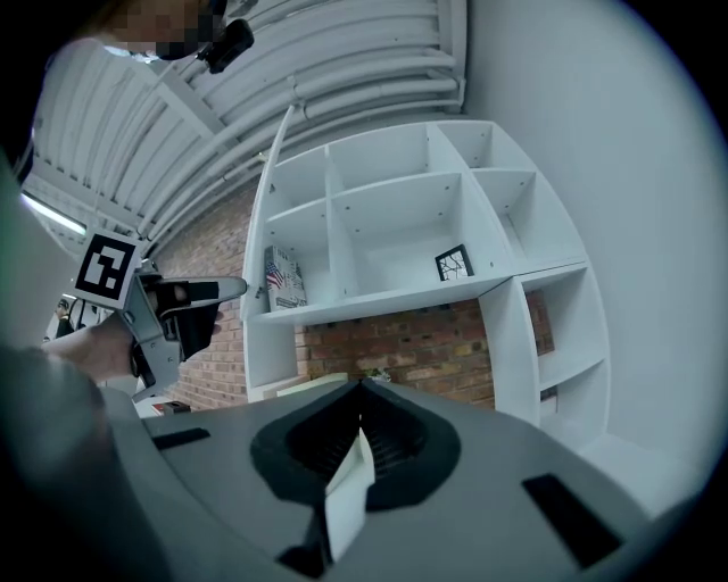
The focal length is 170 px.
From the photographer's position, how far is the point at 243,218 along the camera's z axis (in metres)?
1.00

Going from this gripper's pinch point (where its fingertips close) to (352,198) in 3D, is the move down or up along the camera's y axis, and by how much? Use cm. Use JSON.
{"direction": "up", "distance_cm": 32.9}

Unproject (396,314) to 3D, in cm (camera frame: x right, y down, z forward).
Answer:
(12.1, 8.3, 63.8)

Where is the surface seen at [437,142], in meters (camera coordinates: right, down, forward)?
(0.266, -0.545, 0.481)

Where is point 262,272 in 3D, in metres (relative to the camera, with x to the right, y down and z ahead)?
(-0.337, -0.066, 0.518)

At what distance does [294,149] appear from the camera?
1.08 metres

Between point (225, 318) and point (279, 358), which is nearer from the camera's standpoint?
point (279, 358)

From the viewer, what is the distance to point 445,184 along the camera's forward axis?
44.1 cm

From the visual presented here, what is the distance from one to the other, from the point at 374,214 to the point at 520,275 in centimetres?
45.4

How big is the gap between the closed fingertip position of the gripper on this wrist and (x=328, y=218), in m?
0.43

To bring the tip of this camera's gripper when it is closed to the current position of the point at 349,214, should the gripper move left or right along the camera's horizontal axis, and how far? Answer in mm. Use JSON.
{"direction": "left", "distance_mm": 40}

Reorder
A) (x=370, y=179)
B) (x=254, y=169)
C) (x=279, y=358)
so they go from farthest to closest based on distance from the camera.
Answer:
(x=254, y=169)
(x=370, y=179)
(x=279, y=358)

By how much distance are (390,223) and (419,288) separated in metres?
0.36

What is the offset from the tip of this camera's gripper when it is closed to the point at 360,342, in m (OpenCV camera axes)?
(-0.009, 0.140, 0.534)

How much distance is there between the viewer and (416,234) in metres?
0.63

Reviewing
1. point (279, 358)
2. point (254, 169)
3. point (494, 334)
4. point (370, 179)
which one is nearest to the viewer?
point (494, 334)

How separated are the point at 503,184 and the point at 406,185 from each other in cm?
34.1

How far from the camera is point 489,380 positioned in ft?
1.65

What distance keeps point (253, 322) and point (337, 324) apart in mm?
318

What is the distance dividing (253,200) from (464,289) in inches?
54.96

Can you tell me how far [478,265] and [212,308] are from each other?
594mm

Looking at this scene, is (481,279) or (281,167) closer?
(481,279)

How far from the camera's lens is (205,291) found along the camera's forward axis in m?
0.15

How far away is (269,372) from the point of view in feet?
1.50

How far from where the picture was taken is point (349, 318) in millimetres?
601

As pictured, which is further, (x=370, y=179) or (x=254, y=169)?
(x=254, y=169)

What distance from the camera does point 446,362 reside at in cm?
55.7
